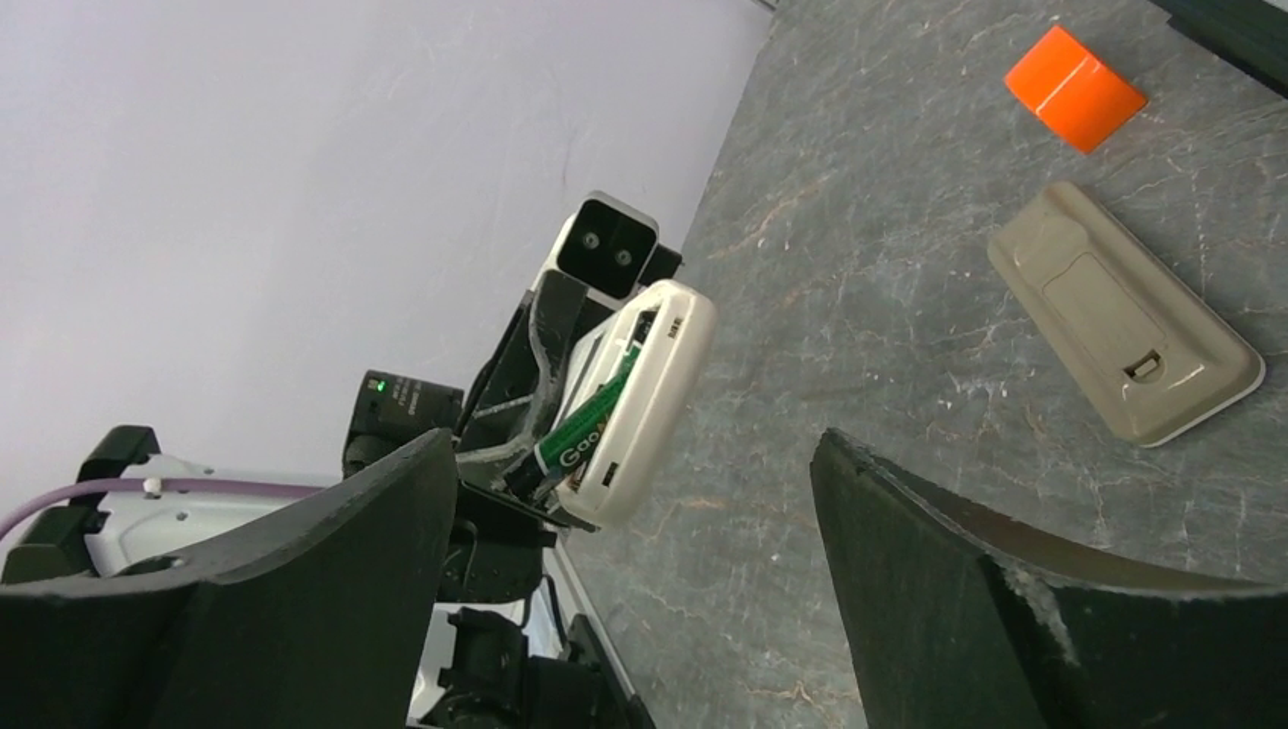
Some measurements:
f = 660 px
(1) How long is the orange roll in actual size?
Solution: Roughly 2.2 inches at its longest.
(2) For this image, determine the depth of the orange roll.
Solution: 11.7 inches, roughly.
